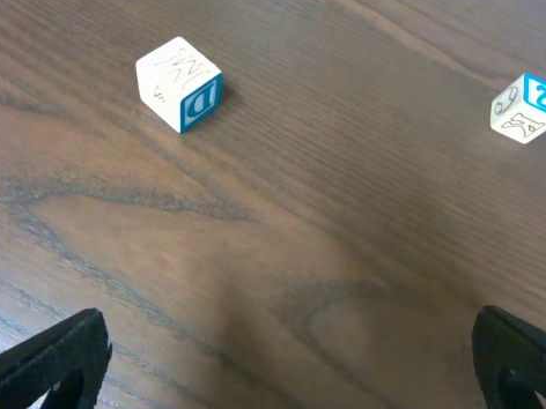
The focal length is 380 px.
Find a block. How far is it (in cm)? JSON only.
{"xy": [528, 106], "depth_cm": 23.8}
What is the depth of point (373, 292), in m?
0.19
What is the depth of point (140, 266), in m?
0.17
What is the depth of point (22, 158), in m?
0.18
